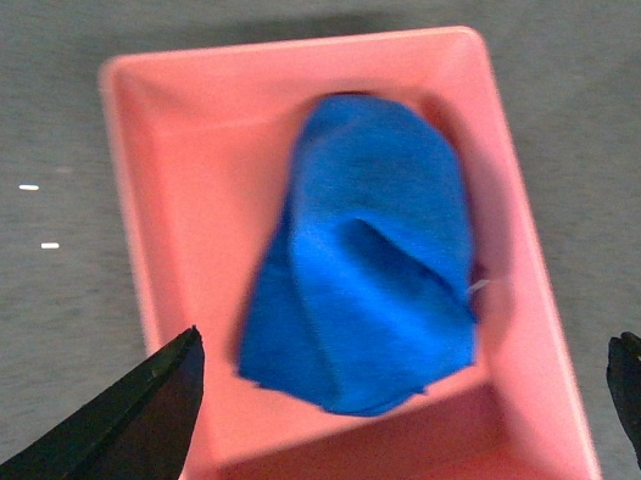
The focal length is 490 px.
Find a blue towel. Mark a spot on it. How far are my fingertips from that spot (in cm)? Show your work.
Where the fingertips would meet: pixel (396, 345), depth ~ 10.0 cm
Blue towel: pixel (364, 260), depth ~ 28.8 cm
Ahead = object depth - fingertip depth = 28.8 - 10.0 = 18.8 cm
Right of the fingertips ~ -0.4 cm
Down from the fingertips ~ -0.8 cm
Distance = sqrt(ahead**2 + right**2 + down**2) = sqrt(18.8**2 + (-0.4)**2 + (-0.8)**2) = 18.8 cm
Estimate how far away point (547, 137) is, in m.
0.428
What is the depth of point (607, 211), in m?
0.428
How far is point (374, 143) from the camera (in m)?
0.300
